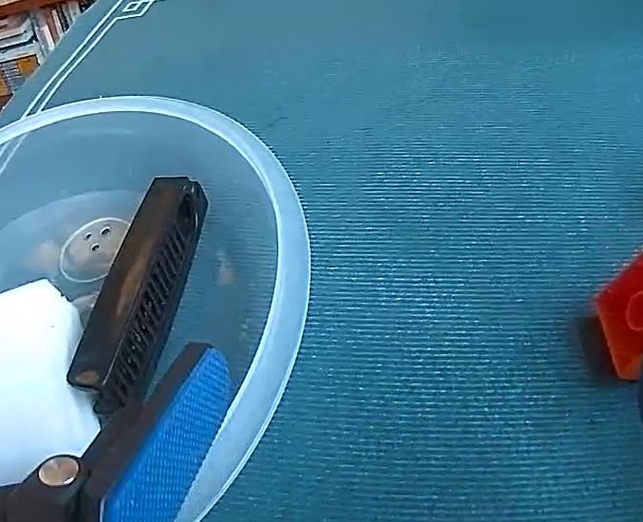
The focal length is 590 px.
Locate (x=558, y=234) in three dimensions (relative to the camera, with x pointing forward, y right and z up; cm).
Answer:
(21.1, 9.1, 0.9)

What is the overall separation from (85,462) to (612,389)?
0.152m

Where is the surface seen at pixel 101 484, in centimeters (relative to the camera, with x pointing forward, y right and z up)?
(7.8, -3.4, -3.3)

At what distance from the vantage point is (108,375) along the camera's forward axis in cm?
16.5

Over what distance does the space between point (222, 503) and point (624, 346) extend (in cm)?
13.1

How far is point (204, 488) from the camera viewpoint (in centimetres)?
13.3

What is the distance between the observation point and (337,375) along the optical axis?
18.8 centimetres

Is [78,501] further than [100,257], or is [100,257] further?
[100,257]

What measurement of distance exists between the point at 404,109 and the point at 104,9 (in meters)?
0.305

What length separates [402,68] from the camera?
12.01 inches

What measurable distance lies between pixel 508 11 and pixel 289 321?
10.96 inches

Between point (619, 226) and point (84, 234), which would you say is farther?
point (84, 234)

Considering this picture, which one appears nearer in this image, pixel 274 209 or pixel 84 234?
pixel 274 209

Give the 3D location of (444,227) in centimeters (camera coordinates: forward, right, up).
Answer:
(22.3, 4.8, 1.3)

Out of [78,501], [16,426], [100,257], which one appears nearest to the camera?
[78,501]

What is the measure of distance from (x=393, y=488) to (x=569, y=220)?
12.5 cm

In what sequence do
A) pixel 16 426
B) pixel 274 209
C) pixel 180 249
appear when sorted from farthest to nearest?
pixel 180 249
pixel 274 209
pixel 16 426

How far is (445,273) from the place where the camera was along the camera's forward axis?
208mm

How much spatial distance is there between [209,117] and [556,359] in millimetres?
162

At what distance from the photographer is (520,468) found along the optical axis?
0.514 ft

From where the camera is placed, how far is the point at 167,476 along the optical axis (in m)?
0.093

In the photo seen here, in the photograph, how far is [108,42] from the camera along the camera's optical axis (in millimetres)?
391

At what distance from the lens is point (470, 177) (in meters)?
0.239
